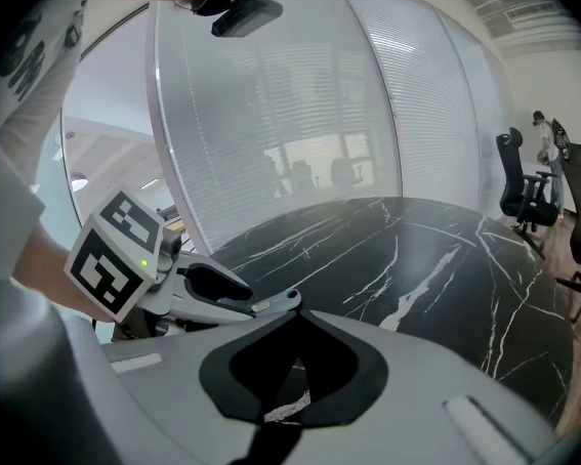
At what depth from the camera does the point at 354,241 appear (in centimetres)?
32.0

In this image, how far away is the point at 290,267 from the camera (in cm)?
29.6

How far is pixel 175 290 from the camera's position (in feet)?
0.42

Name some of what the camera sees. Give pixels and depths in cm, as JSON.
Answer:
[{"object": "dark table", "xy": [436, 252], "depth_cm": 20.5}]

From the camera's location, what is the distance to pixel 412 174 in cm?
69.7

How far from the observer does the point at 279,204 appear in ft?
2.28

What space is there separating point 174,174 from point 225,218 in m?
0.30

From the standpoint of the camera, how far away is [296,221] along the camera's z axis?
1.773 feet

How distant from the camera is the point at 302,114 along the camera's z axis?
57.0 cm

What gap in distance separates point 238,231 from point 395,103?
1026 millimetres

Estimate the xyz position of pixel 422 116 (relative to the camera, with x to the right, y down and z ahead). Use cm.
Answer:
(73.7, -67.6, 58.3)

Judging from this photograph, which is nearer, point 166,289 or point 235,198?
point 166,289

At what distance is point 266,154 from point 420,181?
0.87m

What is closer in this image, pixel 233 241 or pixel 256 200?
pixel 233 241

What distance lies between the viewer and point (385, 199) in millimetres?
531

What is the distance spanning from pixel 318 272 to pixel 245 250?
0.24 m

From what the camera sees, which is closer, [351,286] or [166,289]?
[166,289]

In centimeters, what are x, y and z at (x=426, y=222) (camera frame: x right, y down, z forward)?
(33.0, -2.6, 29.8)
